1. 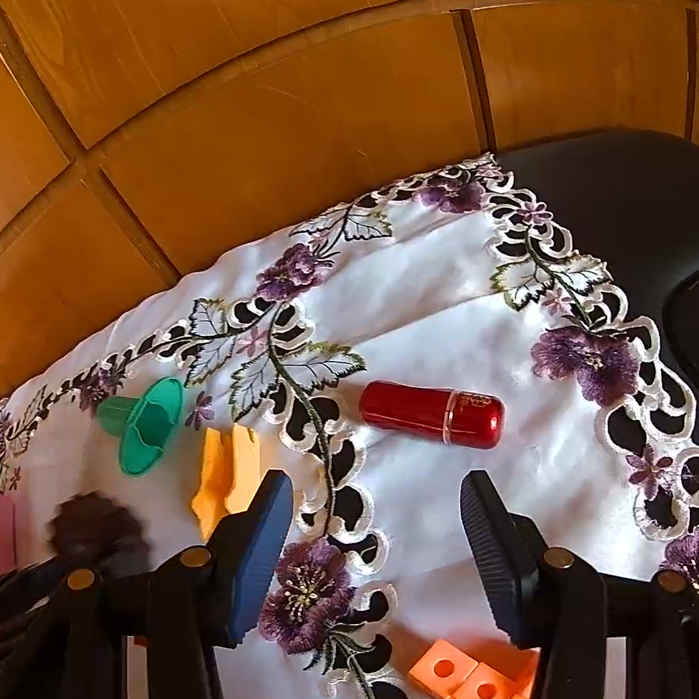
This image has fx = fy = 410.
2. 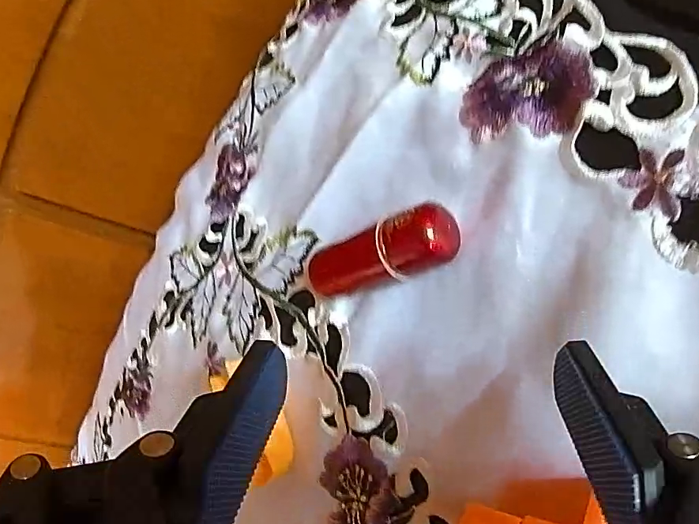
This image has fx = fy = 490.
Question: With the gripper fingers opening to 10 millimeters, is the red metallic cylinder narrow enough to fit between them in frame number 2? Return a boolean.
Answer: False

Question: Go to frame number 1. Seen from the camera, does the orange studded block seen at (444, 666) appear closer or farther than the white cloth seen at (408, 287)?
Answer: closer

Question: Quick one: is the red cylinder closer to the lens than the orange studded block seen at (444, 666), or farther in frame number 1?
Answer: farther

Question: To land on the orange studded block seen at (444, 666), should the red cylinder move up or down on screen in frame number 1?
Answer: down

